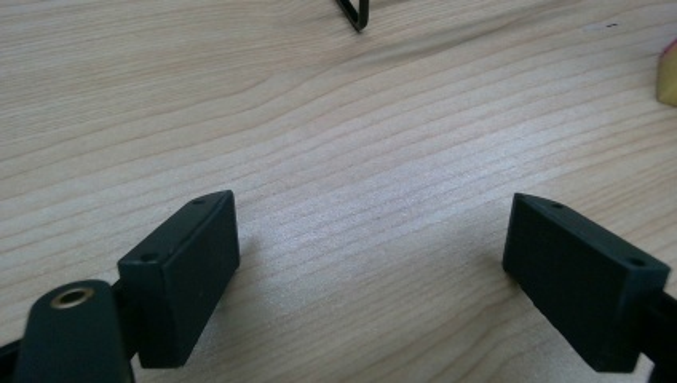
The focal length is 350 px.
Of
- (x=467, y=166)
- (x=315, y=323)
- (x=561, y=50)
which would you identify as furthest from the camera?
(x=561, y=50)

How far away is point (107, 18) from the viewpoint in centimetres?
15.2

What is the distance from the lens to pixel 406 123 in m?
0.126

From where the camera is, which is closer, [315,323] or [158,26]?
[315,323]

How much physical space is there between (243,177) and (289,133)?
0.023 m

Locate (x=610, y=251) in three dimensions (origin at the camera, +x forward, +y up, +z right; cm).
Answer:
(6.3, -1.1, 5.0)

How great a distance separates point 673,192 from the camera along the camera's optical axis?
0.372ft

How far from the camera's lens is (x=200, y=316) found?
0.070 m

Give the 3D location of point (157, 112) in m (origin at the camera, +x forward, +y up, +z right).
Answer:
(0.127, 0.029, -0.066)

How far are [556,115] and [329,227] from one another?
0.096 metres

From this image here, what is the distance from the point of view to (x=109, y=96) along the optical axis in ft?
0.427

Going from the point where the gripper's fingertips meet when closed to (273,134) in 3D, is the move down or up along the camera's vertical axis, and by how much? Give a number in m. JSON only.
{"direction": "up", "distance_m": 0.027}

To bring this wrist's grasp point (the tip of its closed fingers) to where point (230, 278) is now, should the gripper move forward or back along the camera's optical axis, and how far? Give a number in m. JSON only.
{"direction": "back", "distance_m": 0.018}

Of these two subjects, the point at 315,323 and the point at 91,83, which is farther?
the point at 91,83

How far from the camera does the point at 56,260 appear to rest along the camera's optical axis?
99mm

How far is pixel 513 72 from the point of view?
139mm

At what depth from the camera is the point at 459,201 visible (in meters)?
0.111

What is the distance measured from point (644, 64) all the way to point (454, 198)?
11.0cm

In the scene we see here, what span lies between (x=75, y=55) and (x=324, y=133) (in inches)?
4.34

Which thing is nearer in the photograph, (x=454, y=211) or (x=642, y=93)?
(x=454, y=211)

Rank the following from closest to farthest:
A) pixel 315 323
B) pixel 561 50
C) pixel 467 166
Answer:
pixel 315 323 → pixel 467 166 → pixel 561 50

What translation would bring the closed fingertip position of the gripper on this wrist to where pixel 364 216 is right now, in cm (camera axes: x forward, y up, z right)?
(-0.5, -0.1, -0.2)

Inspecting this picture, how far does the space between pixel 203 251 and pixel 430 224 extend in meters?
0.067

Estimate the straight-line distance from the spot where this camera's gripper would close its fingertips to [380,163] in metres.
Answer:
0.017

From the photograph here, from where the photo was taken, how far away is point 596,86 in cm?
13.6

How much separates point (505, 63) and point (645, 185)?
0.067m

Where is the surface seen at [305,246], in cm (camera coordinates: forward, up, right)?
(10.3, -1.7, -0.9)
